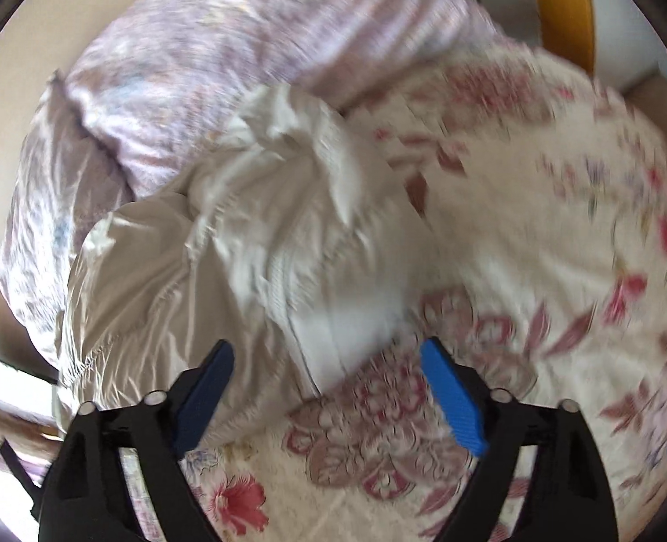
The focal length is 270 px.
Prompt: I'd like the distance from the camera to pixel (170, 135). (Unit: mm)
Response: 247 millimetres.

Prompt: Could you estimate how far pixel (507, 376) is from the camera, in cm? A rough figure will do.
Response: 12 centimetres.

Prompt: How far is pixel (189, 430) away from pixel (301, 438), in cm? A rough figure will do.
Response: 11 centimetres.

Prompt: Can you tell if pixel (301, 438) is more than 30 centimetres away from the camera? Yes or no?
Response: No.

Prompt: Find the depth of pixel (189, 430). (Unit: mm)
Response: 62 millimetres.

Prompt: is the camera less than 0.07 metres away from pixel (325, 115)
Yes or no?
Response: No.

